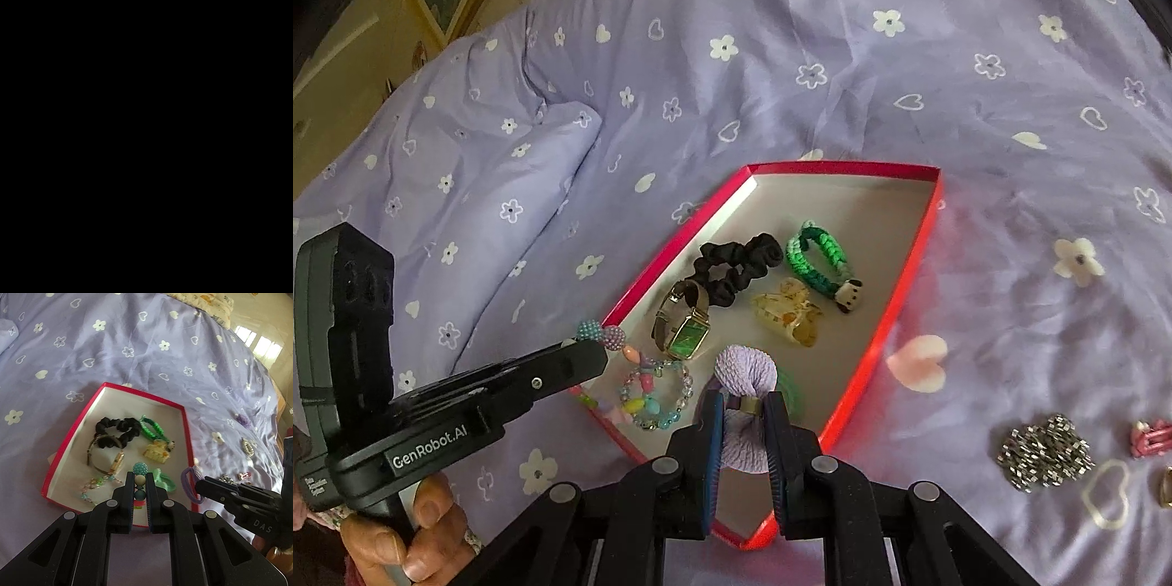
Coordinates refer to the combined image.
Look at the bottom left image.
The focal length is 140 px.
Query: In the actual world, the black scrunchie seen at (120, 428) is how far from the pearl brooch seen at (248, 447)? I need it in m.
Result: 0.429m
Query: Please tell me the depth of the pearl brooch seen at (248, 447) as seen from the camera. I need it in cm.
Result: 39.1cm
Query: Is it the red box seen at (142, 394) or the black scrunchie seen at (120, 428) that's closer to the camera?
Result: The black scrunchie
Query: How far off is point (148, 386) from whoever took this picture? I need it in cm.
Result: 38.6cm
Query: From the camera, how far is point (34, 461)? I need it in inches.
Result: 6.2in
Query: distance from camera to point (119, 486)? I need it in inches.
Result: 7.5in
